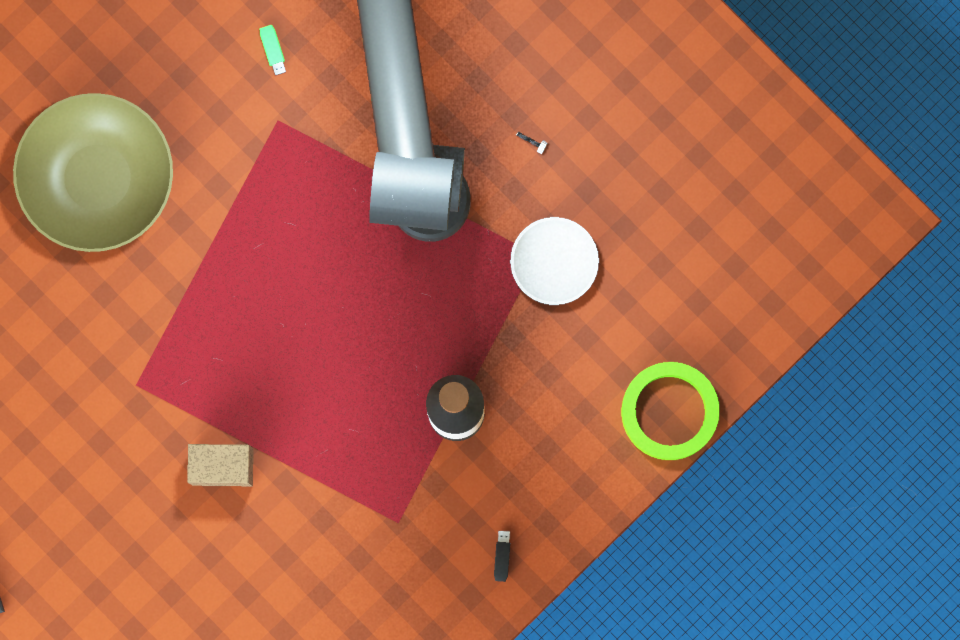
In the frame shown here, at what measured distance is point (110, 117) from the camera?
367.4 cm

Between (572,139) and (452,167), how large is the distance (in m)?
0.581

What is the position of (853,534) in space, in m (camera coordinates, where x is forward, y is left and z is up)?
(4.376, -0.480, -0.276)

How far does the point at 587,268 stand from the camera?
144.12 inches

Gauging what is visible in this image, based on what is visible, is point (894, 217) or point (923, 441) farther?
point (923, 441)

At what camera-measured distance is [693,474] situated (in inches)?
172.61

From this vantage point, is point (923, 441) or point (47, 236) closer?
point (47, 236)

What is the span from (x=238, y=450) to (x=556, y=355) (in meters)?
0.359

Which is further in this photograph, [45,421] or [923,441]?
[923,441]

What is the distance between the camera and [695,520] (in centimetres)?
437.8

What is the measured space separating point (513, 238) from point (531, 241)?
0.022 meters

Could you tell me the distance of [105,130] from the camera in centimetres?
368.3

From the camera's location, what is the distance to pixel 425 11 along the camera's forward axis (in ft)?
12.145

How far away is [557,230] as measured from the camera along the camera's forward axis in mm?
3666

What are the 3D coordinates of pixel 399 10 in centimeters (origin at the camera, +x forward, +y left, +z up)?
(319.7, 7.6, 29.1)

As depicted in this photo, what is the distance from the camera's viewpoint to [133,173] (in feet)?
12.078

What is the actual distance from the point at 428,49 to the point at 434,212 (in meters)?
0.614
